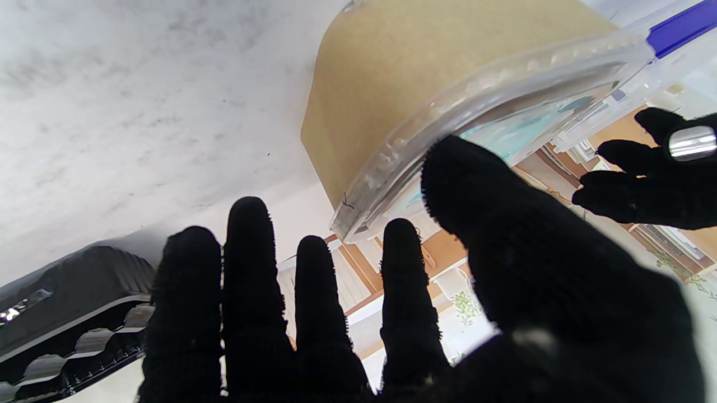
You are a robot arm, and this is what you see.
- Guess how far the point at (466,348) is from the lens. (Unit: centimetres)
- Looks like 43.5 centimetres.
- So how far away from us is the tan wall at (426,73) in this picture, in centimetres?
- Somewhere near 9.3 centimetres.
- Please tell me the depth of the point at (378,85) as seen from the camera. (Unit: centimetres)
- Around 10.2 centimetres.
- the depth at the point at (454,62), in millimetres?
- I'd say 90 millimetres.
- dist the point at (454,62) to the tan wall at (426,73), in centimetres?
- Roughly 0.8 centimetres.
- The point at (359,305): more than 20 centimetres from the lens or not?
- yes
